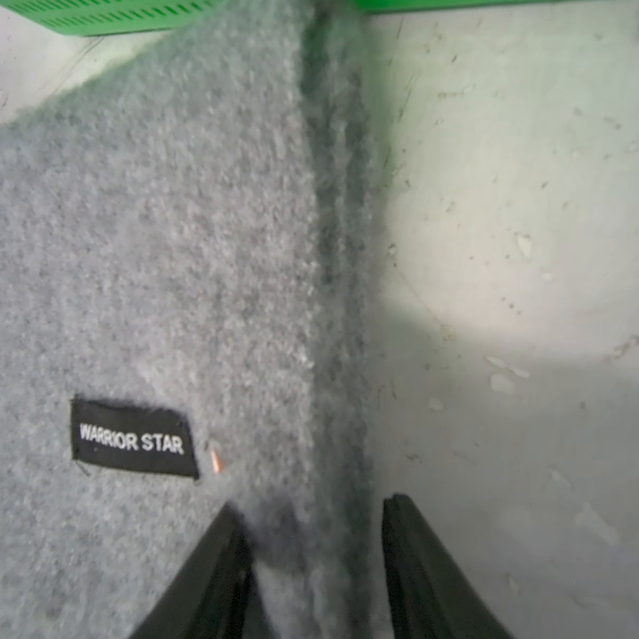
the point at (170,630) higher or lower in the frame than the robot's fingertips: lower
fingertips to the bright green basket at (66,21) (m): 0.244
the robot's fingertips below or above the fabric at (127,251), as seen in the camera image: below
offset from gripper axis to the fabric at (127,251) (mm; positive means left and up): (+55, +57)
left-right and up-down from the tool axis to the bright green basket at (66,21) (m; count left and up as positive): (+0.128, +0.132)
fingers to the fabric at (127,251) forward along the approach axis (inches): 1.4
